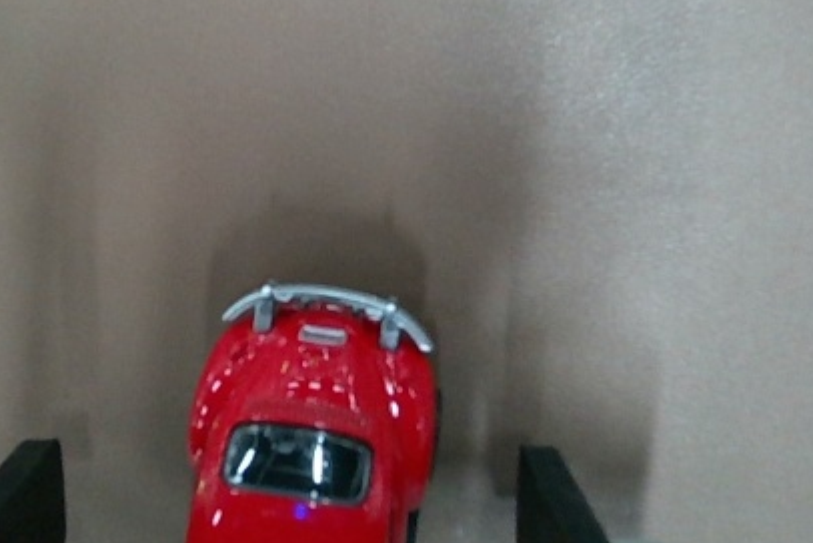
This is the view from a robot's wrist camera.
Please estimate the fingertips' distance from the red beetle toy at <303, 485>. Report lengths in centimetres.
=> 4.4
